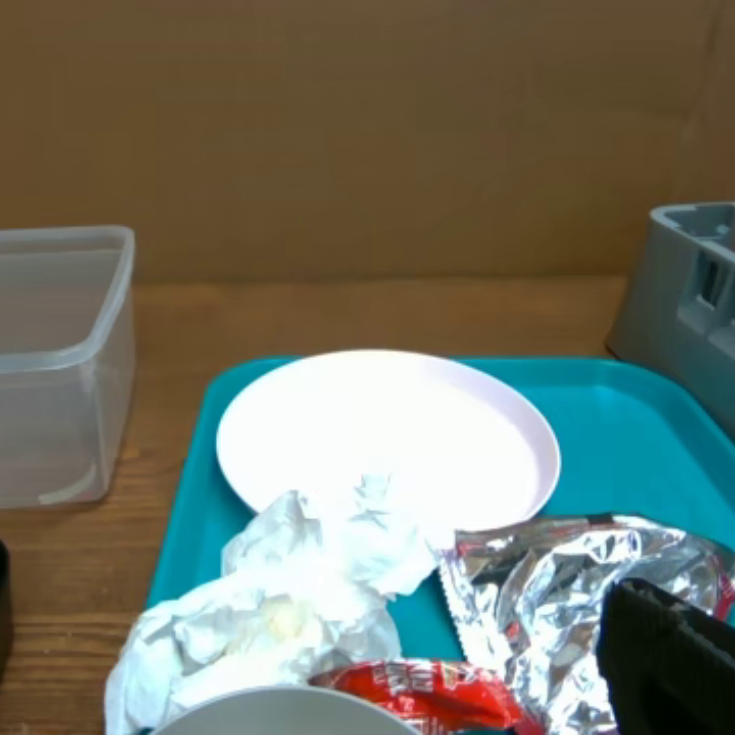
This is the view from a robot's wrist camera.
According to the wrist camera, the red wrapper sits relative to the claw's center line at 14cm down.
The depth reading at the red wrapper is 24cm.
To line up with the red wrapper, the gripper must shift right.
